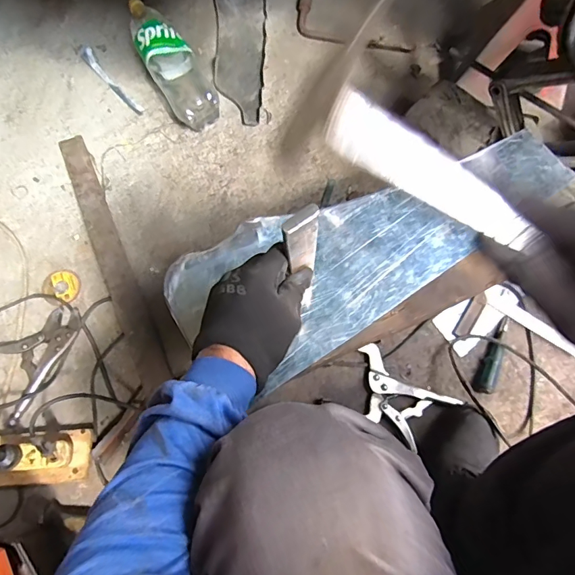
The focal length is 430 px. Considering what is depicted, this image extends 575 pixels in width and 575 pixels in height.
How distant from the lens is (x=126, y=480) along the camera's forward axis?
0.29m

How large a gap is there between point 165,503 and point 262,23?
3.506ft

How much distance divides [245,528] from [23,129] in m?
1.00

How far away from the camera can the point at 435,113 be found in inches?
33.40

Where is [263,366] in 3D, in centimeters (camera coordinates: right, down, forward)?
(-2.2, 7.1, 38.2)

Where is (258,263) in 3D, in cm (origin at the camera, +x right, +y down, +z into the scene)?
(-2.7, -2.1, 39.8)

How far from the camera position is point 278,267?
41.1cm

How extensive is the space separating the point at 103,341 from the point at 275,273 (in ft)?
1.70

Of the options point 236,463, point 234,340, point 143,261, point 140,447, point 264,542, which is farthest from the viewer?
point 143,261

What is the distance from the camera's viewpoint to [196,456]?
30.9cm

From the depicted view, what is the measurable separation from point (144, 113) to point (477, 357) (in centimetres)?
84.3

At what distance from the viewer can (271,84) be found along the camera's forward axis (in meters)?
0.99

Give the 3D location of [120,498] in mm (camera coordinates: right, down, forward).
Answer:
(-111, 141, 280)

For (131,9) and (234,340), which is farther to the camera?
(131,9)

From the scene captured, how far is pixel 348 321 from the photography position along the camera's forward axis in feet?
1.66

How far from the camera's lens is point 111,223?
0.86 m

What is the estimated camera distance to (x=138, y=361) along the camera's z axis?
756 millimetres

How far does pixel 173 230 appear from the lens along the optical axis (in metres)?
0.87

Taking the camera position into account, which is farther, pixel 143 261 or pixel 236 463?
pixel 143 261

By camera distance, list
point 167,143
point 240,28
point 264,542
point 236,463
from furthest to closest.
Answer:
point 240,28
point 167,143
point 236,463
point 264,542

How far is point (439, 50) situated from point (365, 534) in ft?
3.56

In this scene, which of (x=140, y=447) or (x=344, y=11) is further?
(x=344, y=11)

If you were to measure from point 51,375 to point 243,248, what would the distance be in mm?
481
